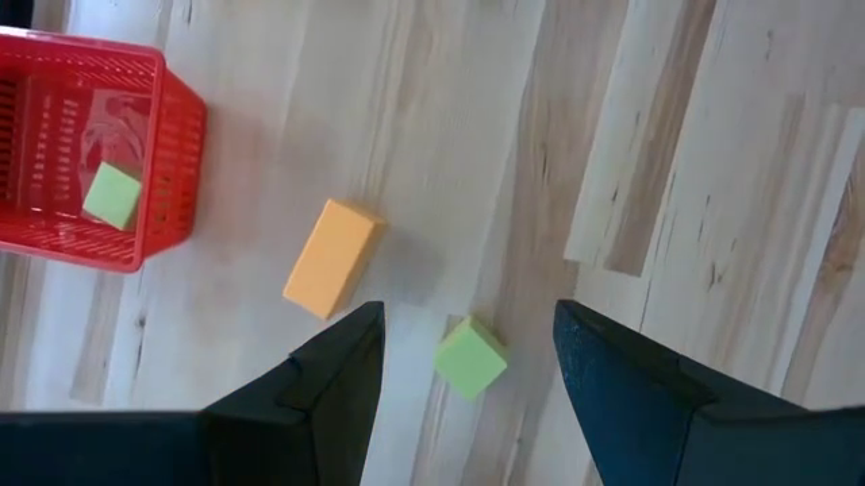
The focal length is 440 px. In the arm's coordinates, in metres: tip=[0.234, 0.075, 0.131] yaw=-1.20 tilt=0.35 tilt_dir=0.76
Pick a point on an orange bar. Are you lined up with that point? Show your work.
Orange bar: pixel (331, 257)
Going straight down, the gripper lands at: (488, 273)
Offset right in the picture ~ -0.084 m
Offset up in the picture ~ 0.011 m
Picture right, in the arm's axes = (cos(yaw), sin(yaw)) = (cos(-1.20), sin(-1.20)) = (0.362, -0.932)
Picture up, in the arm's axes = (-sin(yaw), cos(yaw)) = (0.932, 0.362)
Move = offset right * picture right + offset up * picture up = -0.084 * (0.362, -0.932) + 0.011 * (0.932, 0.362) = (-0.020, 0.082) m
Goal = tip + move = (0.234, 0.075) + (-0.020, 0.082) = (0.214, 0.157) m
Distance to move = sqrt((-0.020)**2 + 0.082**2) = 0.084 m
Lined up (within 0.02 m)? 0.084 >= 0.02, so no
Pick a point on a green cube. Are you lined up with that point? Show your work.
Green cube: pixel (111, 196)
Going straight down, the gripper lands at: (488, 273)
Offset right in the picture ~ -0.212 m
Offset up in the picture ~ 0.046 m
Picture right, in the arm's axes = (cos(yaw), sin(yaw)) = (cos(-1.20), sin(-1.20)) = (0.362, -0.932)
Picture up, in the arm's axes = (-sin(yaw), cos(yaw)) = (0.932, 0.362)
Move = offset right * picture right + offset up * picture up = -0.212 * (0.362, -0.932) + 0.046 * (0.932, 0.362) = (-0.034, 0.214) m
Goal = tip + move = (0.234, 0.075) + (-0.034, 0.214) = (0.200, 0.289) m
Distance to move = sqrt((-0.034)**2 + 0.214**2) = 0.217 m
Lined up (within 0.02 m)? 0.217 >= 0.02, so no
